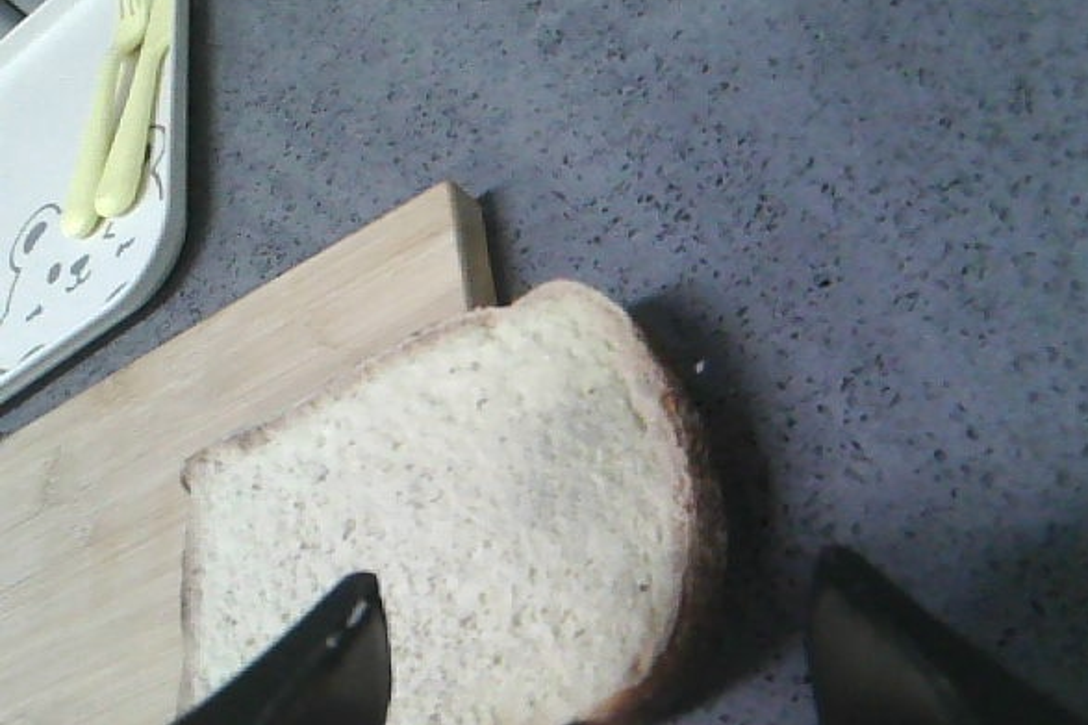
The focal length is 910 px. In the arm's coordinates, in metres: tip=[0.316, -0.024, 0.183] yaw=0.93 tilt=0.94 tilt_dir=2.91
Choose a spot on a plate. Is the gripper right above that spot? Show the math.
Plate: at (67, 288)
Spot straight below the gripper: (811, 705)
Error right in the image: about -0.294 m
Error up in the image: about 0.191 m
Image right, in the arm's axes = (cos(yaw), sin(yaw)) = (cos(0.93), sin(0.93)) = (0.598, 0.802)
Image up, in the arm's axes = (-sin(yaw), cos(yaw)) = (-0.802, 0.598)
Move = error right * image right + error up * image up = -0.294 * (0.598, 0.802) + 0.191 * (-0.802, 0.598) = (-0.329, -0.122) m
Goal = tip + move = (0.316, -0.024) + (-0.329, -0.122) = (-0.013, -0.146) m
Distance to move = sqrt((-0.329)^2 + (-0.122)^2) = 0.351 m
Lined up (within 0.02 m)? 0.351 >= 0.02, so no
